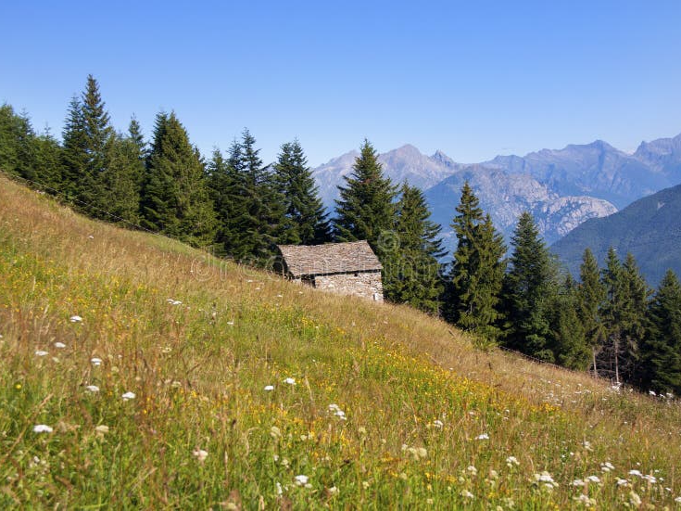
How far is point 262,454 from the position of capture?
2399mm

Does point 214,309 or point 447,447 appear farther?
point 214,309

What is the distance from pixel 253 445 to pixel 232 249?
1616 inches

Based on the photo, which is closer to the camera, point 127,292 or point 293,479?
point 293,479

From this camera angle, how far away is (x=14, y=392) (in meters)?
2.38

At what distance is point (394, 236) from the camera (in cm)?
4194

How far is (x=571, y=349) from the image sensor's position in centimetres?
4443

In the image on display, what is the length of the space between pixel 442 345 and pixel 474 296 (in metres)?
34.3

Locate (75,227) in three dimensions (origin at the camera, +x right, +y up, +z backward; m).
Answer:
(-6.40, 0.67, -10.19)

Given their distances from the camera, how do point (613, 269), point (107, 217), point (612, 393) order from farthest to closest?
1. point (613, 269)
2. point (107, 217)
3. point (612, 393)

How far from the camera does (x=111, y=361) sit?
2966 mm

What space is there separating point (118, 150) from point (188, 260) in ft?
111

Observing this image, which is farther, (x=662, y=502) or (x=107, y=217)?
(x=107, y=217)

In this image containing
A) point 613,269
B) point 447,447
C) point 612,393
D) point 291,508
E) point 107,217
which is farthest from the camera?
point 613,269

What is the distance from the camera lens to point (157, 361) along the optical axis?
10.0 ft

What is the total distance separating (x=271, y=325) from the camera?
693cm

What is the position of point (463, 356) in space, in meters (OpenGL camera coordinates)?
(2.67, -2.19, -9.34)

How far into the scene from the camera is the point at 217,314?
6.29m

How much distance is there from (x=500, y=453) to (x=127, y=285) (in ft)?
17.2

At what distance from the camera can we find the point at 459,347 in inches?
426

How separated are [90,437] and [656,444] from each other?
634 cm

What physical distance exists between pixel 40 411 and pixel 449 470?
8.12ft

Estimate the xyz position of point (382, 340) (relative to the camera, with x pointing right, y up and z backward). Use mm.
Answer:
(743, -1525, -7671)
